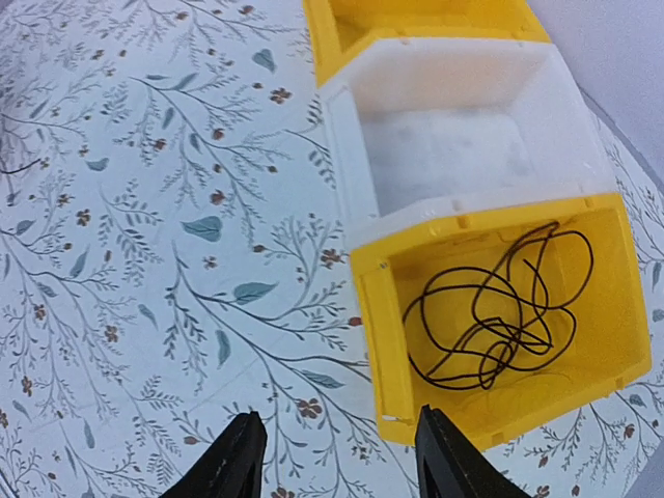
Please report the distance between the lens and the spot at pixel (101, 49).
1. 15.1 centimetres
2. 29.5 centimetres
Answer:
2.
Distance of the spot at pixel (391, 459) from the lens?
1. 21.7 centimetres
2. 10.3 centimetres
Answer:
1.
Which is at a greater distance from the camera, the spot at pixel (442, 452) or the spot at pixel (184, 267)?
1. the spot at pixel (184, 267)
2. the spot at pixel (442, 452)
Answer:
1.
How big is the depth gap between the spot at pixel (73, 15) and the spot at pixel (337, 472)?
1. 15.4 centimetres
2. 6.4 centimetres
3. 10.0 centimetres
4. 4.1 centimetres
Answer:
3.
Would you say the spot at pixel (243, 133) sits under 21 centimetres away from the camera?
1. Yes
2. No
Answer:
2.
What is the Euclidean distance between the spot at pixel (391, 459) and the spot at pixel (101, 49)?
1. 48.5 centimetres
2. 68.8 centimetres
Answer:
1.
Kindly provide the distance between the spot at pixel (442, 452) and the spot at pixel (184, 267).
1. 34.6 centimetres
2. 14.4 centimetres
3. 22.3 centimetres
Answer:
3.
